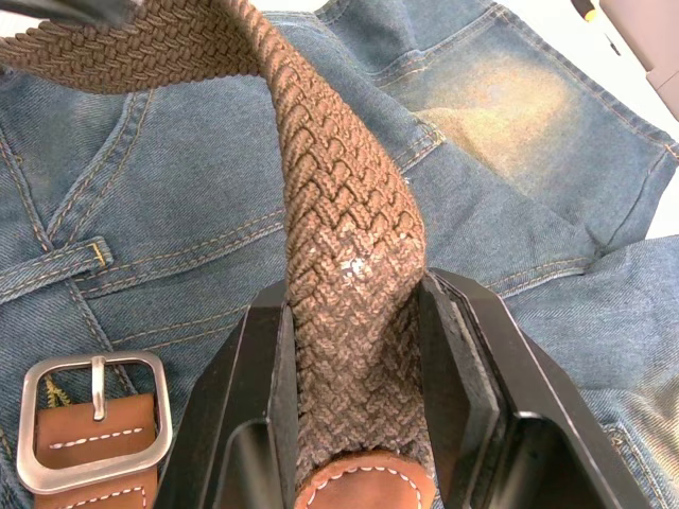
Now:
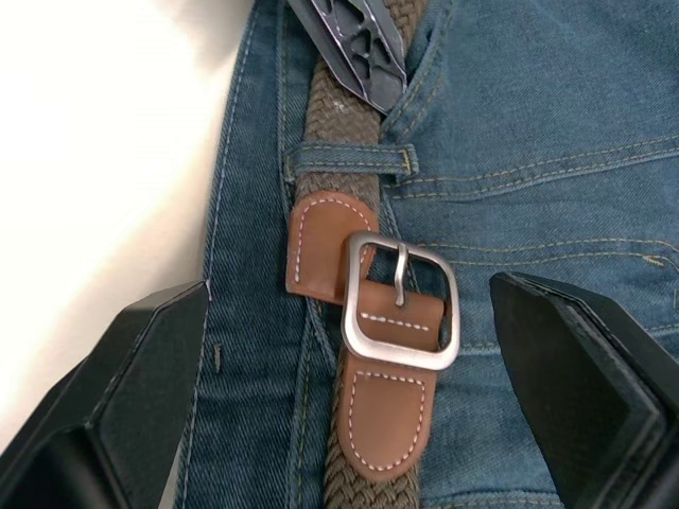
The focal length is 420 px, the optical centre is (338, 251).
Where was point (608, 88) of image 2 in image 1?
hidden
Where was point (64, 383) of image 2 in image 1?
on the gripper
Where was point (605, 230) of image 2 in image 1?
hidden
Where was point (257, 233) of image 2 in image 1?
out of view
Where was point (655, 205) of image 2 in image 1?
hidden
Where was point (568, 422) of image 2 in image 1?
on the gripper
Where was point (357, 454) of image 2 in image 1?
out of view
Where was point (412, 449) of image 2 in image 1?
out of view
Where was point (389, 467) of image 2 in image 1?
out of view
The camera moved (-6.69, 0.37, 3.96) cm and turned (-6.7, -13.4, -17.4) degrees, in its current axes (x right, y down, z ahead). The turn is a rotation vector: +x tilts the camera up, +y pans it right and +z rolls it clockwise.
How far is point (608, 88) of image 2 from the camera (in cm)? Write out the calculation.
In image 1: hidden, so can't triangulate
Estimated depth ≈ 19.6 cm
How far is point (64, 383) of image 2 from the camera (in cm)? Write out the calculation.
In image 1: it moves with the camera, so can't triangulate
Estimated depth ≈ 6.1 cm
